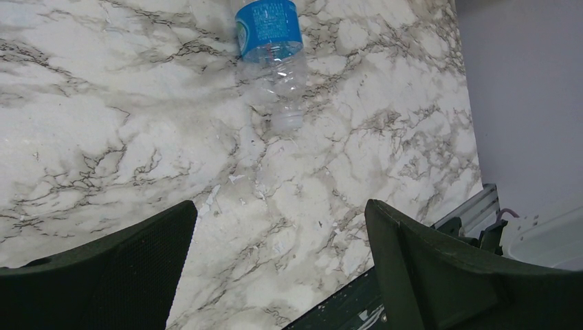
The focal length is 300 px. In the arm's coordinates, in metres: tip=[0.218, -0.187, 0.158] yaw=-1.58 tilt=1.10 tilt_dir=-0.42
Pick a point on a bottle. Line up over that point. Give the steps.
Bottle: pixel (273, 54)
Spot straight below the gripper: (182, 200)
Error right in the image ≈ 0.077 m
Error up in the image ≈ 0.146 m
Image right, in the arm's axes = (cos(yaw), sin(yaw)) = (cos(-1.58), sin(-1.58)) = (-0.009, -1.000)
Image up, in the arm's axes = (-sin(yaw), cos(yaw)) = (1.000, -0.009)
Move = error right × image right + error up × image up = 0.077 × (-0.009, -1.000) + 0.146 × (1.000, -0.009) = (0.145, -0.078) m
Target = tip + move = (0.218, -0.187) + (0.145, -0.078) = (0.363, -0.265) m
Distance to move = √(0.145² + (-0.078)²) = 0.165 m
Lined up before moving (within 0.02 m)? 0.165 ≥ 0.02, so no
